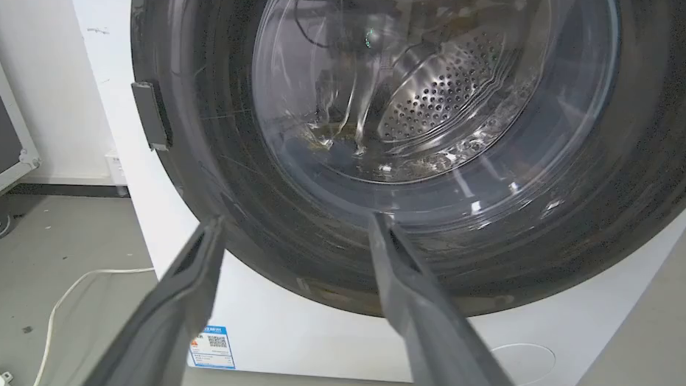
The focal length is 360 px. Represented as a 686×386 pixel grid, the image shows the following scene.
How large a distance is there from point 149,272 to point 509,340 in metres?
0.72

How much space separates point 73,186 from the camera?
3.331ft

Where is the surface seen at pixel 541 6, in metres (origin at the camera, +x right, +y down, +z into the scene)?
(0.168, -0.159, 0.321)

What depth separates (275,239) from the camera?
1.201 ft

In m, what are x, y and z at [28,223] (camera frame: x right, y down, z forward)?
(-0.897, 0.086, 0.916)

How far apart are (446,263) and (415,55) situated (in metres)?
0.21

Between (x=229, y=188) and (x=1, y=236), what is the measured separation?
3.209 feet

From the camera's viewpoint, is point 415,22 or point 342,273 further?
point 342,273

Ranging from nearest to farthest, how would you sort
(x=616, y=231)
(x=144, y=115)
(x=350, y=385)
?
(x=144, y=115) < (x=616, y=231) < (x=350, y=385)

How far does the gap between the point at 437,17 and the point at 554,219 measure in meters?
0.22

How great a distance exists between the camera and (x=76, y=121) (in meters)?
0.90

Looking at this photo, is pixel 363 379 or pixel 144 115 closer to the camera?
pixel 144 115

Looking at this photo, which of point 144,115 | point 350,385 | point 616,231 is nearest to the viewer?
point 144,115

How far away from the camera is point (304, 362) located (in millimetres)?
529

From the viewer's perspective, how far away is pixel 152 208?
38.5 centimetres

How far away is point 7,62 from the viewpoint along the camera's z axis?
814 mm

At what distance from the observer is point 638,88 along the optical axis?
0.31 m

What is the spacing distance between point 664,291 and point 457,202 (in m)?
0.69

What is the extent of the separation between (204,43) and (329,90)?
0.399 ft

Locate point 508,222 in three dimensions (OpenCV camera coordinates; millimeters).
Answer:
(161, 30, 371)

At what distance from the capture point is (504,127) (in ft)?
1.26

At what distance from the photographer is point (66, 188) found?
3.355ft
